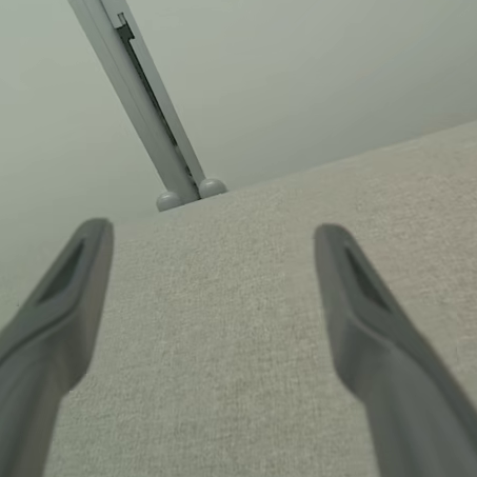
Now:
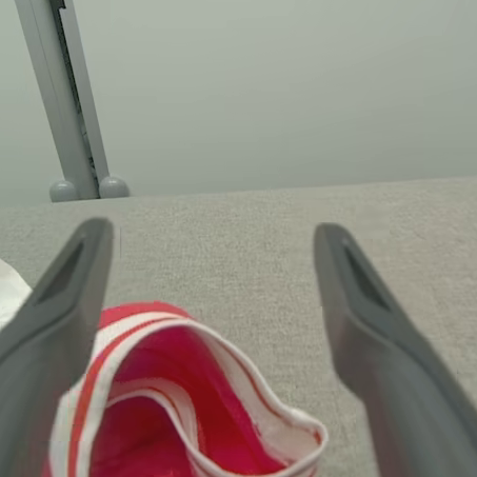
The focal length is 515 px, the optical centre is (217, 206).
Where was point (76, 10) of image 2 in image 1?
[143, 37]
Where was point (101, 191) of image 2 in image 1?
[201, 193]
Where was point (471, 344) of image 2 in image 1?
out of view
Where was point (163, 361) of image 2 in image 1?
moved
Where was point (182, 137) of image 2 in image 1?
[264, 126]
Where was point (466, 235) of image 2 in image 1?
out of view
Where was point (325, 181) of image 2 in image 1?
[414, 136]
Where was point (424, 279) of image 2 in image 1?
out of view
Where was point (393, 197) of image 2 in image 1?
[476, 135]
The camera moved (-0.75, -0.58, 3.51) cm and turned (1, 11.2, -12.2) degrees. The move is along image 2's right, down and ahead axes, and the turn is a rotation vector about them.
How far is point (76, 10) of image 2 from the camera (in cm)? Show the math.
In image 1: (143, 37)
Lens distortion: small
Without the rotation = (143, 37) rotated by (-1, -11.2, 12.2) degrees = (76, 17)
Disparity in y = 17 - 10 = 7 px, too small to triangulate
Depth by eye: about 58.9 cm
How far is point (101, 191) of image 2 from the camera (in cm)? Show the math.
In image 1: (201, 193)
Lens distortion: small
Without the rotation = (201, 193) rotated by (-1, -11.2, 12.2) degrees = (101, 188)
Disparity in y = 188 - 191 = -3 px, too small to triangulate
Depth by eye: about 71.3 cm
